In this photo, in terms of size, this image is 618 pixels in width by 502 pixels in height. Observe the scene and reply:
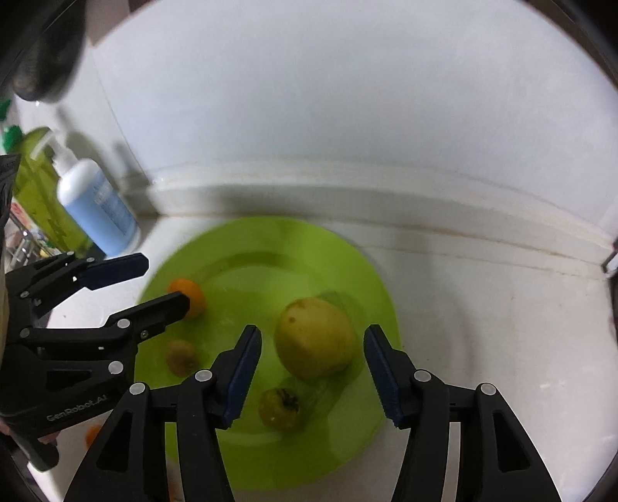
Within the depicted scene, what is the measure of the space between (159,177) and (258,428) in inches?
10.93

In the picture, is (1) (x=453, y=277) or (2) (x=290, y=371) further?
(1) (x=453, y=277)

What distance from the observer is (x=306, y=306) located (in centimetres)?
13.3

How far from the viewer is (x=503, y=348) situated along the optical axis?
147 mm

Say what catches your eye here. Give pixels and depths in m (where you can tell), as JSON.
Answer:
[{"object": "small green tomato-like fruit", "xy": [278, 409], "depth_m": 0.118}, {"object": "large yellow-green fruit", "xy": [315, 338], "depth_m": 0.123}, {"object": "green dish soap bottle", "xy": [43, 193]}, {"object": "small orange", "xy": [93, 435]}]

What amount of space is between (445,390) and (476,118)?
187 mm

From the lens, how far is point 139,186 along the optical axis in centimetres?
23.4

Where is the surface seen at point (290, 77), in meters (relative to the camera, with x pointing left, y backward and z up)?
(0.016, -0.132, 0.136)

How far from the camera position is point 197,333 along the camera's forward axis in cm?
17.1

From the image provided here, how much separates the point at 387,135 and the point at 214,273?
186 millimetres

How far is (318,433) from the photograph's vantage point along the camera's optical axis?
0.122 meters

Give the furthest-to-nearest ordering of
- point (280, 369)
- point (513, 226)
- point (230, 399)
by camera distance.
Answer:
point (513, 226)
point (280, 369)
point (230, 399)

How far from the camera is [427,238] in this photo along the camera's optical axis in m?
0.214

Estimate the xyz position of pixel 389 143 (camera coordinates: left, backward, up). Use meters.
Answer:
(-0.063, -0.168, 0.099)

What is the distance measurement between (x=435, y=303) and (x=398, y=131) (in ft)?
0.469

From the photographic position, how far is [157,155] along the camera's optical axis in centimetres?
20.1

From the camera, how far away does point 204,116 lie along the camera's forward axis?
0.163 metres
